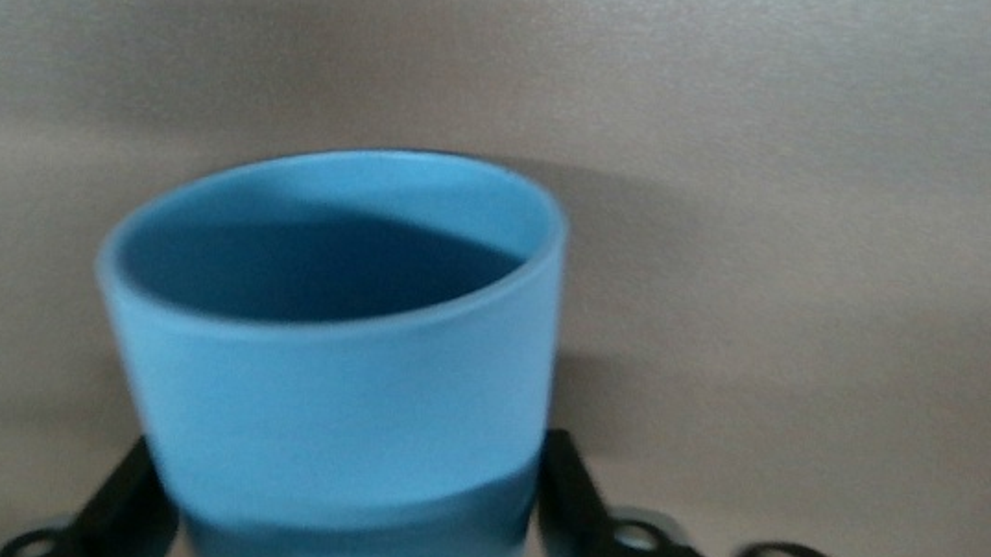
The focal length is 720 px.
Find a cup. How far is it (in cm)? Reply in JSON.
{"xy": [316, 467], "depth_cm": 10.8}
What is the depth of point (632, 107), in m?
0.146
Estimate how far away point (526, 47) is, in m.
0.145
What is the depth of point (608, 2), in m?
0.141
